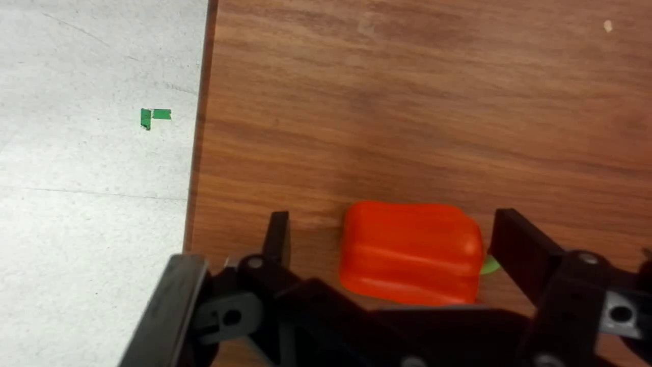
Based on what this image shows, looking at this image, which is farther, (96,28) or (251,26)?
(96,28)

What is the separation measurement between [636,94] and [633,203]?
5.6 centimetres

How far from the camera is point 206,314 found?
0.347 feet

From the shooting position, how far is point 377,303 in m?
0.192

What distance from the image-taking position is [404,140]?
184mm

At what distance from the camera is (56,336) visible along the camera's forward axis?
3.000ft

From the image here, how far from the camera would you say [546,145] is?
0.616 feet

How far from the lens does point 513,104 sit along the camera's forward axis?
0.185 m

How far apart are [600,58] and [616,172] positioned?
5.8 cm

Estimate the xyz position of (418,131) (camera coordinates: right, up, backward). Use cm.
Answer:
(4.6, 2.6, -18.4)

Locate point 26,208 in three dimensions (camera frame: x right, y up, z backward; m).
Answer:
(-0.695, -0.059, -0.870)

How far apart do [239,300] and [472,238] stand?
98 millimetres

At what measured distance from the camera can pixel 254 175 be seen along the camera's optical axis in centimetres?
18.2

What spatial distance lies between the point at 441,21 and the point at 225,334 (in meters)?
0.164

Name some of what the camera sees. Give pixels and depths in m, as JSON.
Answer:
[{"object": "pepper", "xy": [412, 250], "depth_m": 0.153}]

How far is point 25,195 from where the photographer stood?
0.866 metres

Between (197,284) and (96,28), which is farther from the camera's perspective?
(96,28)

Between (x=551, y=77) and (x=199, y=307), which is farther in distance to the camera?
(x=551, y=77)
